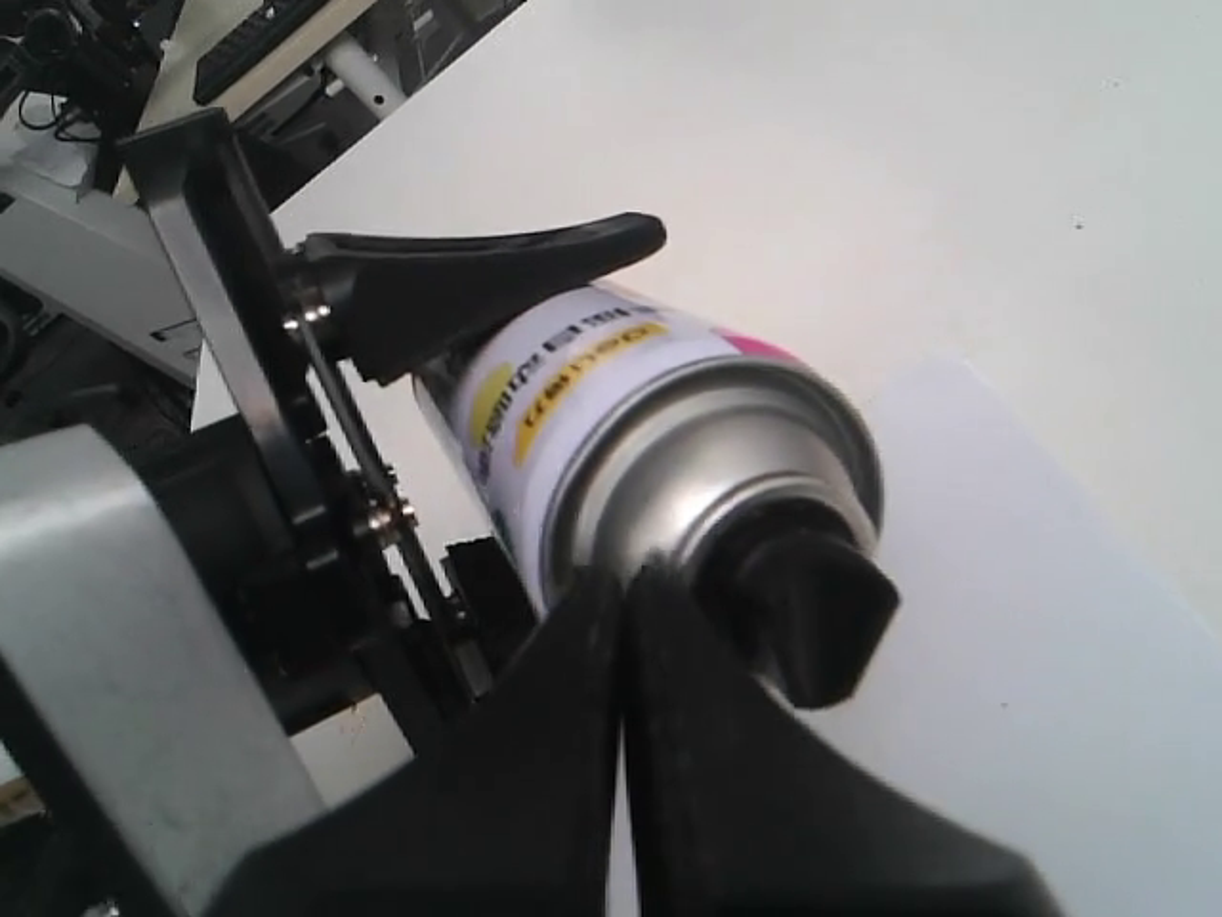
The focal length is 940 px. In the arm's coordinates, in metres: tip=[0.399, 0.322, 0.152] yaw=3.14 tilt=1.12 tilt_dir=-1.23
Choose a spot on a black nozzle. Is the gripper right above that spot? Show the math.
Black nozzle: at (812, 598)
Going straight down, the gripper lands at: (995, 915)
Error right in the image: about 0.024 m (measured parallel to the ground, though from here the point appears left of the landing spot)
Error up in the image: about 0.009 m
Image right, in the arm's axes = (cos(yaw), sin(yaw)) = (cos(3.14), sin(3.14)) = (-1.000, 0.002)
Image up, in the arm's axes = (-sin(yaw), cos(yaw)) = (-0.002, -1.000)
Move = error right * image right + error up * image up = 0.024 * (-1.000, 0.002) + 0.009 * (-0.002, -1.000) = (-0.024, -0.009) m
Target = tip + move = (0.399, 0.322) + (-0.024, -0.009) = (0.375, 0.313) m
Distance to move = sqrt((-0.024)^2 + (-0.009)^2) = 0.026 m
Lined up (within 0.02 m)? 0.026 >= 0.02, so no
